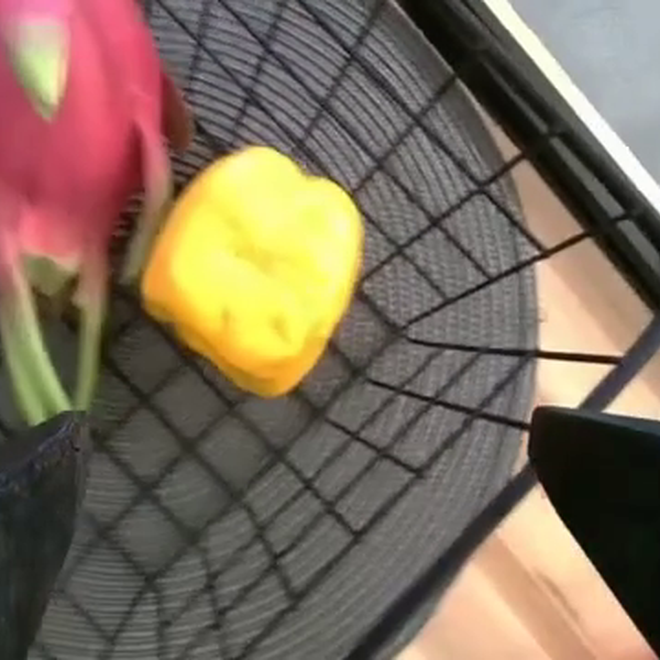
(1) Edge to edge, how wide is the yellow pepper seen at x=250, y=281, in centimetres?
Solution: 6.9 cm
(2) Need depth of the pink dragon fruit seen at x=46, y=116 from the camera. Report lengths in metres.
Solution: 0.181 m
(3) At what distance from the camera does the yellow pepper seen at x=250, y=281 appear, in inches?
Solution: 7.8 in
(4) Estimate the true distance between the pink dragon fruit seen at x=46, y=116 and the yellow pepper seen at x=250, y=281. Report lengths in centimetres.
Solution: 8.2 cm
